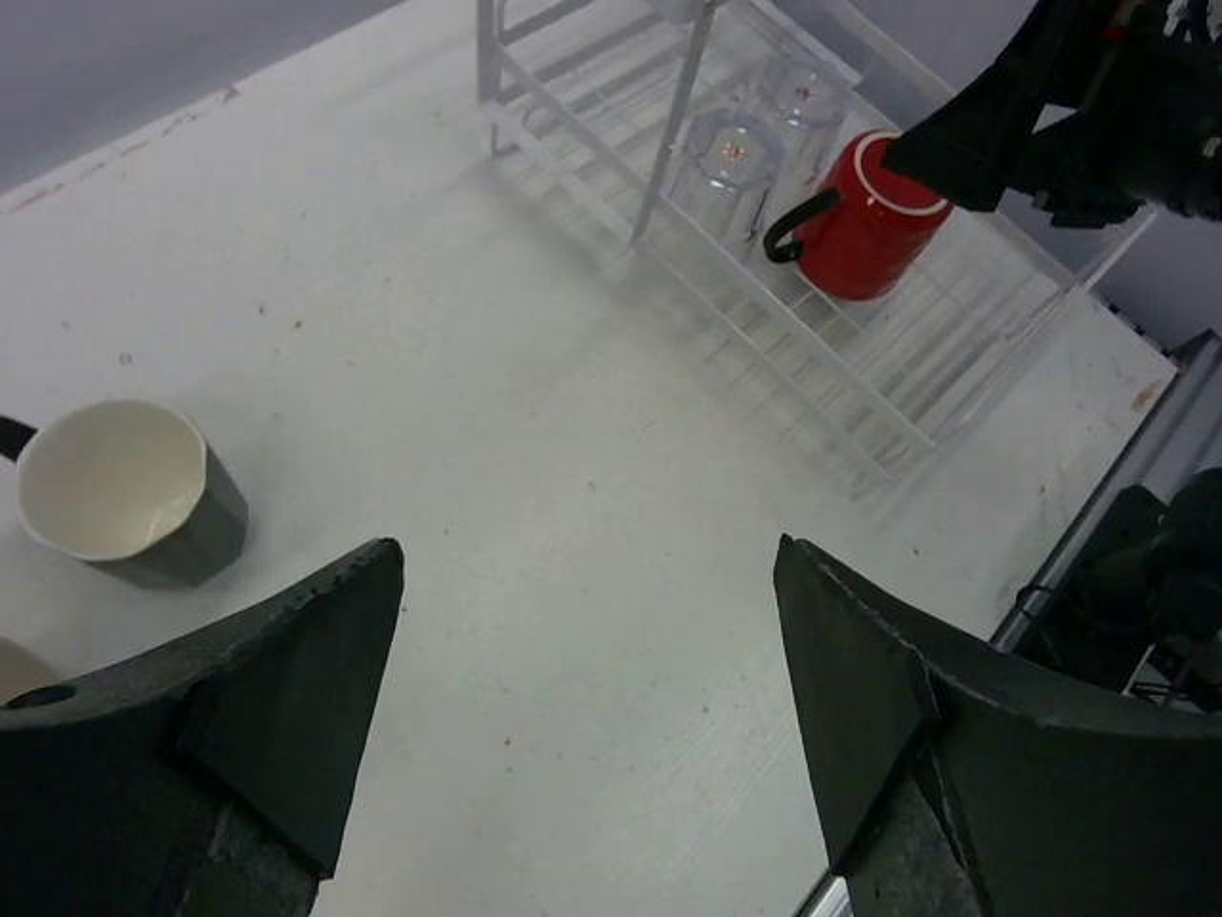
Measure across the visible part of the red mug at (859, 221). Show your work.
Real span ≈ 8.6 cm
Edges: (821, 185), (908, 268)
Apparent span = sqrt((908 - 821)^2 + (268 - 185)^2) = 120 px
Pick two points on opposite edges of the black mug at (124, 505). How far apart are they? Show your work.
Real span ≈ 8.5 cm
Edges: (124, 402), (124, 577)
Apparent span = 577 - 402 = 175 px
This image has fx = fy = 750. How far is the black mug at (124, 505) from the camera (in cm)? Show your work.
Distance from the camera = focal length * real span / apparent span = 750 * 8.5 / 175 = 36.4 cm
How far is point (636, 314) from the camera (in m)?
0.57
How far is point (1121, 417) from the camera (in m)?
0.62
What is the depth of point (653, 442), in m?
0.53
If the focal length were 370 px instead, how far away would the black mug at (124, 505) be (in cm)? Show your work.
Distance from the camera = focal length * real span / apparent span = 370 * 8.5 / 175 = 18.0 cm
